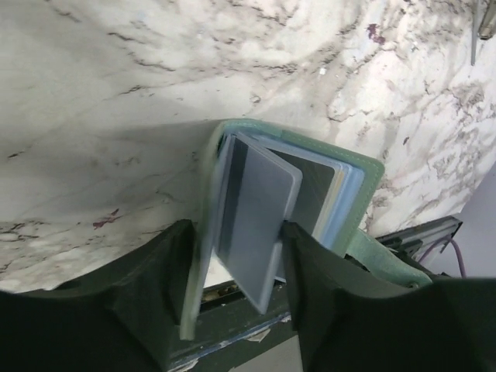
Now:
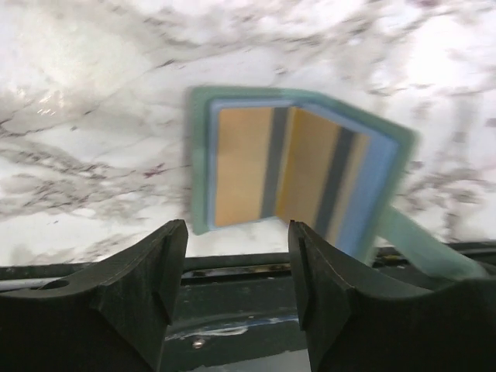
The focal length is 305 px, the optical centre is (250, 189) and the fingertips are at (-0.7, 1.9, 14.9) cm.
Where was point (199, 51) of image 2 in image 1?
[173, 76]
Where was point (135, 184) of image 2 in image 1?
[79, 238]
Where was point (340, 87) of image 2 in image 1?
[305, 115]
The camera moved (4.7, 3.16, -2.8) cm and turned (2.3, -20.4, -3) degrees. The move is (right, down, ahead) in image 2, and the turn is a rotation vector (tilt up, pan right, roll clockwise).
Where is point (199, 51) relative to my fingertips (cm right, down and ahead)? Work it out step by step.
In image 1: (173, 76)
Lens distortion: small
Without the rotation = (173, 76) rotated by (-2.3, 20.4, 3) degrees = (289, 91)
Disparity in x = 289 - 199 = 90 px
Pixels from centre = 289 - 250 = 39 px
Depth = (focal length * move right - pixels from centre * move ahead) / disparity = (305 * 4.7 - 39 * (-2.8)) / 90 = (1433.5 - (-109.2)) / 90 = 1542.7 / 90 = 17.1 cm
Right of the camera = (x - centre x) * depth / focal length = (199 - 250) * 17.1 / 305 = -2.9 cm
Down from the camera = (y - centre y) * depth / focal length = (51 - 189) * 17.1 / 305 = -7.7 cm
Offset = (right, down, depth) - fingertips = (-2.9, -7.7, 17.1) - (-0.7, 1.9, 14.9) = (-2.2, -9.6, 2.2) cm
Between the fingers? no
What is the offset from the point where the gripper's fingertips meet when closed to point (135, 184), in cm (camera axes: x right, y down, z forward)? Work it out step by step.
In image 1: (79, 238)
Lens distortion: small
Without the rotation = (79, 238) rotated by (-2.3, 20.4, 3) degrees = (199, 239)
Disparity in x = 199 - 135 = 64 px
Pixels from centre = 199 - 250 = -51 px
Depth = (focal length * move right - pixels from centre * move ahead) / disparity = (305 * 4.7 - (-51) * (-2.8)) / 64 = (1433.5 - 142.8) / 64 = 1290.7 / 64 = 20.2 cm
Right of the camera = (x - centre x) * depth / focal length = (135 - 250) * 20.2 / 305 = -7.6 cm
Down from the camera = (y - centre y) * depth / focal length = (184 - 189) * 20.2 / 305 = -0.3 cm
Offset = (right, down, depth) - fingertips = (-7.6, -0.3, 20.2) - (-0.7, 1.9, 14.9) = (-6.9, -2.2, 5.3) cm
Between the fingers? no
